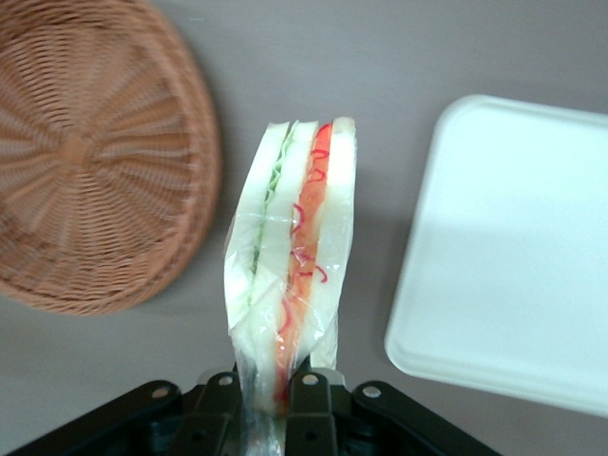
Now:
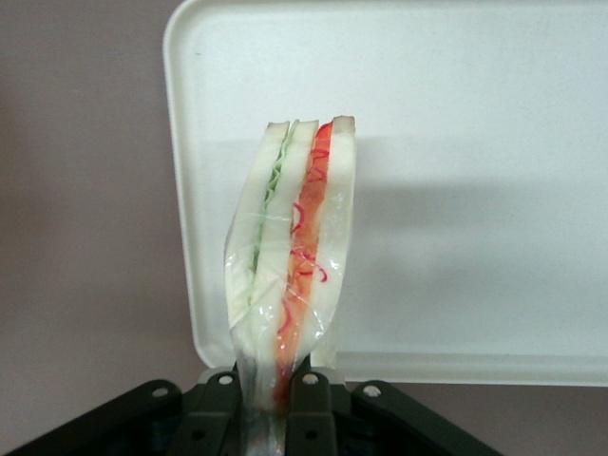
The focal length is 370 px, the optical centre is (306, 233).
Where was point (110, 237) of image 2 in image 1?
hidden
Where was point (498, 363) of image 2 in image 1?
out of view
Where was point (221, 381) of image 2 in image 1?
on the gripper
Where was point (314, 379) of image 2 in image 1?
on the gripper
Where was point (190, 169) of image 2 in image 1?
[421, 211]
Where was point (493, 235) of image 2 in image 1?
out of view
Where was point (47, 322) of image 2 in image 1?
hidden
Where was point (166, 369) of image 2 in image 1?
[346, 357]
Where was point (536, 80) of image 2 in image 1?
out of view
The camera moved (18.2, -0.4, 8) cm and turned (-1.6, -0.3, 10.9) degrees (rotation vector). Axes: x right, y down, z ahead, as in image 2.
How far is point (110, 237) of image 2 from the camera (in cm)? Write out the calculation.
Same point in image 1: hidden, so can't triangulate
Depth by eye ≈ 27.6 cm
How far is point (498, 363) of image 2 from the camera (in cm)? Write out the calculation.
Same point in image 1: out of view, so can't triangulate
Depth by eye ≈ 28.1 cm
